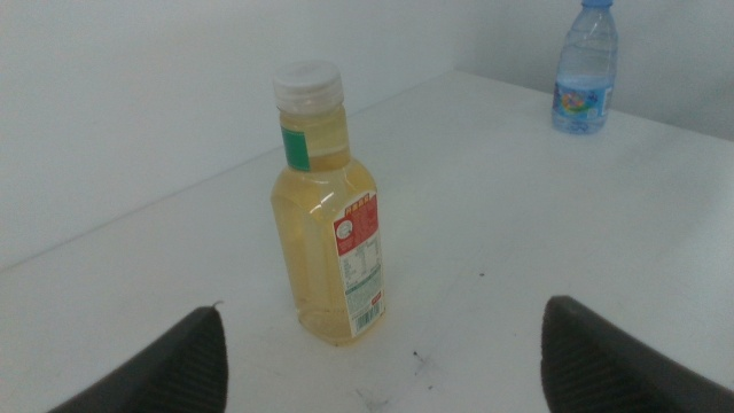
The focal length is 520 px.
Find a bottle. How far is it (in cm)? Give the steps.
Pixel: (325, 189)
Edges: (274, 214), (375, 191)
Apparent size = √((375 - 274)² + (214 - 191)²) = 104 px
Real size ≈ 6.7 cm
Depth = focal length × real size / apparent size = 520 × 6.7 / 104 = 33.5 cm
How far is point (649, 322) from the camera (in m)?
0.381
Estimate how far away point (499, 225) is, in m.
0.485
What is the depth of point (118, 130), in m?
0.527
